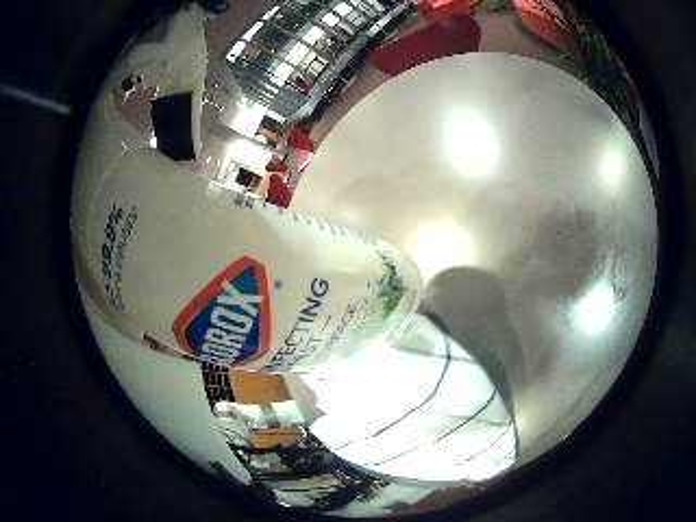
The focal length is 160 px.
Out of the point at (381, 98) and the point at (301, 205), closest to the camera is the point at (381, 98).
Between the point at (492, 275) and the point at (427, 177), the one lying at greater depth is the point at (427, 177).
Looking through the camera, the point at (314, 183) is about 0.474m away.
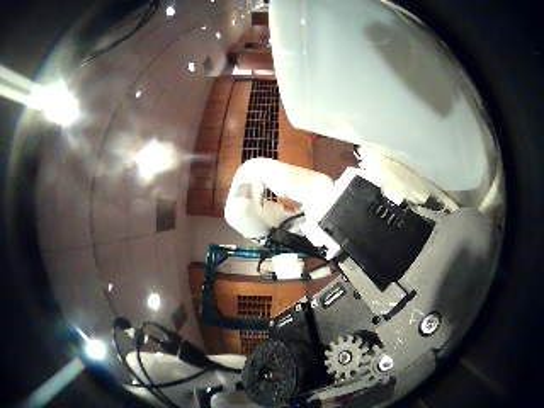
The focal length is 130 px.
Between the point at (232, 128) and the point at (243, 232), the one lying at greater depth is the point at (232, 128).
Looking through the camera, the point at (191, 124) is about 2.494m away.
